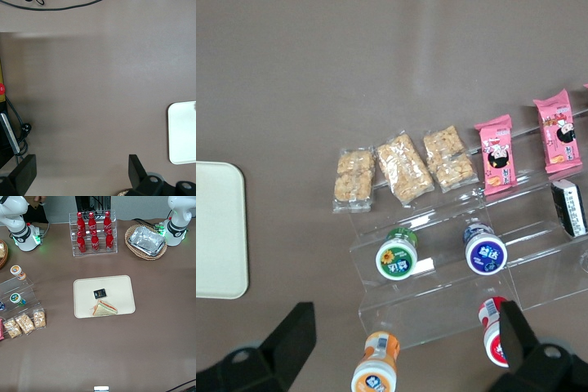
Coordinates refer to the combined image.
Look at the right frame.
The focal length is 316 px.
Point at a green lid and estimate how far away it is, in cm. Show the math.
Position in the image: (397, 260)
Endpoints: (376, 260), (415, 262)
Size in the image = sqrt((415 - 376)^2 + (262 - 260)^2) = 39 px
True size ≈ 5.3 cm
Distance from the camera = focal length * true size / size in the image = 316 * 5.3 / 39 = 42.9 cm
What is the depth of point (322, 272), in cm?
60.8
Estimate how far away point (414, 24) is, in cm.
53.8
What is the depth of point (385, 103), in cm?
55.9
